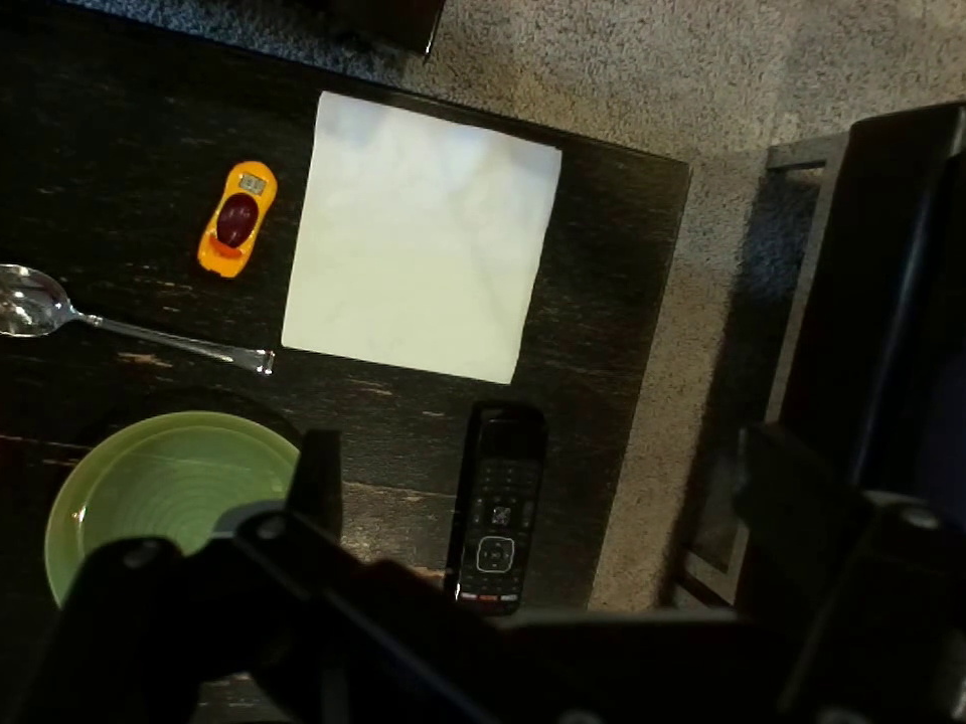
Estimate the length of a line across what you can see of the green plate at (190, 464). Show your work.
Real span ≈ 16.5 cm
Opposite edges: (46, 534), (285, 440)
Span in pixels = √((285 − 46)² + (534 − 440)²) = 257 px
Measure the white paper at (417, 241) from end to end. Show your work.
Real span ≈ 16.5 cm
Opposite edges: (393, 364), (442, 121)
Span in pixels = √((442 − 393)² + (364 − 121)²) = 248 px
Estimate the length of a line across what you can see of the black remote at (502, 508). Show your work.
Real span ≈ 5.8 cm
Opposite edges: (456, 501), (535, 514)
Span in pixels = √((535 − 456)² + (514 − 501)²) = 80 px
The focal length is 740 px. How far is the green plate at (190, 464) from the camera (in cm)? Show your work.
Depth = focal length × real span / span in pixels = 740 × 16.5 / 257 = 47.5 cm
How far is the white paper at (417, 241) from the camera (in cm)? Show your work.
Depth = focal length × real span / span in pixels = 740 × 16.5 / 248 = 49.2 cm
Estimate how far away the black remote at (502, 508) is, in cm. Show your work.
Depth = focal length × real span / span in pixels = 740 × 5.8 / 80 = 53.6 cm
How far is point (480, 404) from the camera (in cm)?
52.6
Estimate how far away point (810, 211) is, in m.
0.989
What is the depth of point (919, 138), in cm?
74.7
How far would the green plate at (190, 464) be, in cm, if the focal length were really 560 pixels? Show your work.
Depth = focal length × real span / span in pixels = 560 × 16.5 / 257 = 36.0 cm
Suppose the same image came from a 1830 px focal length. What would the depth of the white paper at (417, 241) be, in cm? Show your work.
Depth = focal length × real span / span in pixels = 1830 × 16.5 / 248 = 121.8 cm
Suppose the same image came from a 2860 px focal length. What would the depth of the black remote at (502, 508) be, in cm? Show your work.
Depth = focal length × real span / span in pixels = 2860 × 5.8 / 80 = 207.3 cm
